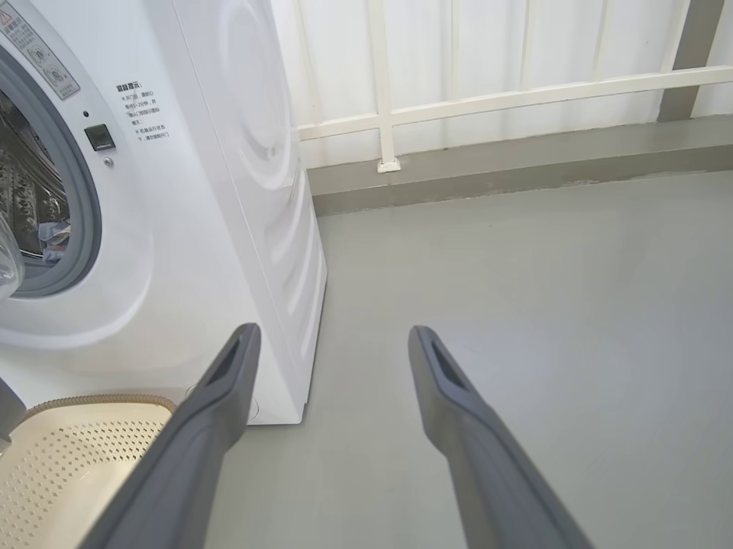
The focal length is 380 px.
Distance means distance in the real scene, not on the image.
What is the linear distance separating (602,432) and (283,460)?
1.306 feet

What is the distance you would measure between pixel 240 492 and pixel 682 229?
920mm

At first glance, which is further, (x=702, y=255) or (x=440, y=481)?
(x=702, y=255)

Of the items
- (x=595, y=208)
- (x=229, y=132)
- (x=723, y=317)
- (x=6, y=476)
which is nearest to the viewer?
(x=229, y=132)

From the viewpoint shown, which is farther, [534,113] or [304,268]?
[534,113]

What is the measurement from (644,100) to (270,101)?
3.570 feet

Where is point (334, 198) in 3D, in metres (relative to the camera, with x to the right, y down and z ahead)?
(-0.086, -0.207, 1.007)

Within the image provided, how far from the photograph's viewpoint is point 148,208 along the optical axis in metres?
0.325

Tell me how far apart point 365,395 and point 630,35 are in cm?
107.3

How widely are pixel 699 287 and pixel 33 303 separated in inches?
38.75

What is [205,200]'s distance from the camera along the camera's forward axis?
1.047ft

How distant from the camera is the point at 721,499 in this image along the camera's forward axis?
1.294ft

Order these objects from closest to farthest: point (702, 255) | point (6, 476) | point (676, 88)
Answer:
point (6, 476), point (702, 255), point (676, 88)

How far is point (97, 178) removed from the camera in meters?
0.323

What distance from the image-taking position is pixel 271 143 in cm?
48.6

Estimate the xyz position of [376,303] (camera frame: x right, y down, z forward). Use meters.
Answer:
(0.020, 0.056, 0.731)

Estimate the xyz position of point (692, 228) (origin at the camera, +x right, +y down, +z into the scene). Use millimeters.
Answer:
(640, -91, 783)

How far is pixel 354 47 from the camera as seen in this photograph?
3.065ft

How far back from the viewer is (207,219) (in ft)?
1.081

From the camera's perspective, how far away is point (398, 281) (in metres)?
0.779

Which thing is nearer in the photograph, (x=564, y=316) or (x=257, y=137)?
(x=257, y=137)

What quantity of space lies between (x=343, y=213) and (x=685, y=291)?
2.410 ft

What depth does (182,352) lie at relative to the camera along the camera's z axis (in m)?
0.431
